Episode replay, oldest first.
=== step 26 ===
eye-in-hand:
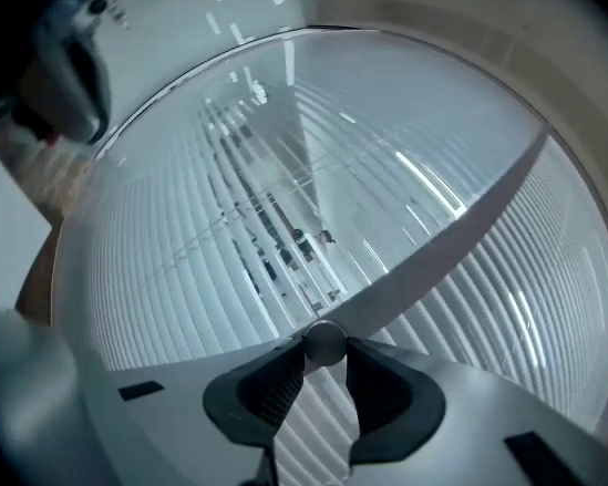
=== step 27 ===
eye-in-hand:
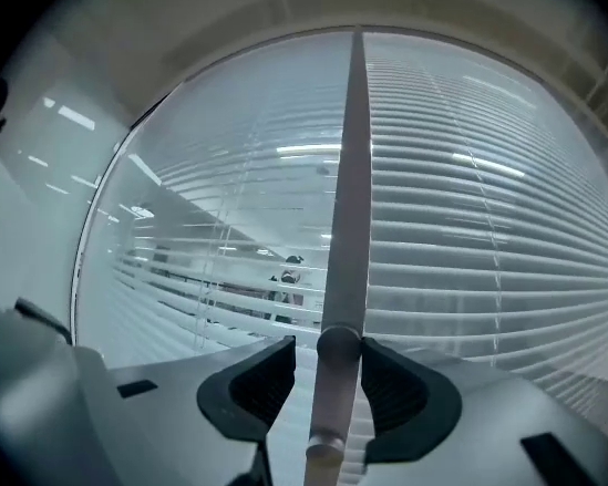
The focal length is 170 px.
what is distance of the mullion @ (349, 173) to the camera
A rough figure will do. 13cm
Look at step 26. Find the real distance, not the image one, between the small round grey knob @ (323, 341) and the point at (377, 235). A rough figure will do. 10cm
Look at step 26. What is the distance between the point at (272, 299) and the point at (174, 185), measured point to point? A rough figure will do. 25cm
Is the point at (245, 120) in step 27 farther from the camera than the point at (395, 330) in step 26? Yes
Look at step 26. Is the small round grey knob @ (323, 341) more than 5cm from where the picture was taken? Yes
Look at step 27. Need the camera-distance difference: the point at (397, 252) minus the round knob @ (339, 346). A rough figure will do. 3cm
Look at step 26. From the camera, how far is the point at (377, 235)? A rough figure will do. 15cm
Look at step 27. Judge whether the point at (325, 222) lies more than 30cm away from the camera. No
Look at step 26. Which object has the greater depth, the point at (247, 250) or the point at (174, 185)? The point at (174, 185)
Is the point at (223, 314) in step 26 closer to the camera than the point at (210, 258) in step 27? Yes
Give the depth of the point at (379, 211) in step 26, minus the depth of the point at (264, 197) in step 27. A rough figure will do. -4cm
